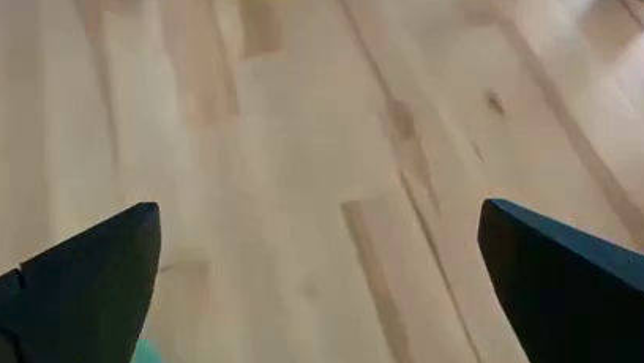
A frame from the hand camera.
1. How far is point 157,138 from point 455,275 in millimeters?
210 millimetres
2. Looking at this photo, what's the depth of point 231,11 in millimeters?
389 millimetres
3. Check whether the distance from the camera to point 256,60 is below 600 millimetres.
Yes
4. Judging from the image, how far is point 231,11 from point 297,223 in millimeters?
181 millimetres
